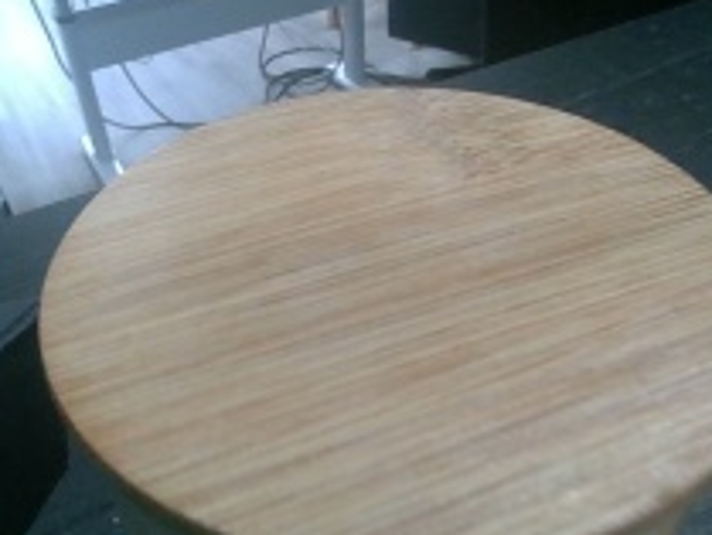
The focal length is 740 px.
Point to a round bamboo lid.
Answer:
(410, 332)

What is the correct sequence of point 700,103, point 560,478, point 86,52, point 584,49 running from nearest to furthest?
point 560,478, point 700,103, point 584,49, point 86,52

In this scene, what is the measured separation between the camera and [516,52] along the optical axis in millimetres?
1533

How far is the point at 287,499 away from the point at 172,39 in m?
1.863

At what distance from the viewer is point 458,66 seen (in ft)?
7.286

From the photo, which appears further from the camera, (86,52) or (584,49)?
(86,52)

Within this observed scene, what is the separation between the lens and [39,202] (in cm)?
175.6

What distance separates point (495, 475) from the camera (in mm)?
53

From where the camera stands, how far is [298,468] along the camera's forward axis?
54mm

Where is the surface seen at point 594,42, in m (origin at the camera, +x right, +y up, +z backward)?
(0.100, 0.094, -0.316)

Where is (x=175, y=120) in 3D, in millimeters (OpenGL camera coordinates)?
(-496, 401, -2024)

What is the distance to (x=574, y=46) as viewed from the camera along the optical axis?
31.2 cm

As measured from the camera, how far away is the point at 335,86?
2139mm

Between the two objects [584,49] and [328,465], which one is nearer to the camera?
[328,465]

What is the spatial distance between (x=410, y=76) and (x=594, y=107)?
1.968m

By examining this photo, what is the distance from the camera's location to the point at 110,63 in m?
1.723

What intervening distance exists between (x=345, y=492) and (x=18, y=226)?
20.4 centimetres
